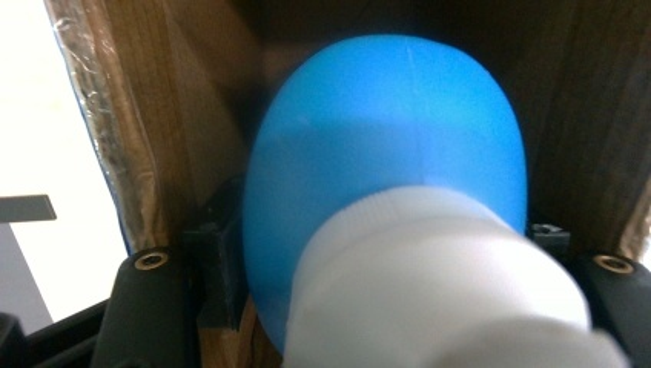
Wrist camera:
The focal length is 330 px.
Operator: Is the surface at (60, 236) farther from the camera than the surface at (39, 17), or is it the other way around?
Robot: surface at (60, 236)
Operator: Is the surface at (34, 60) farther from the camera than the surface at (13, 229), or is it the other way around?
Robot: surface at (13, 229)
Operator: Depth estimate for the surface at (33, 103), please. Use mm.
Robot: 221
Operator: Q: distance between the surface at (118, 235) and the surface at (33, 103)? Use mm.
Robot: 105
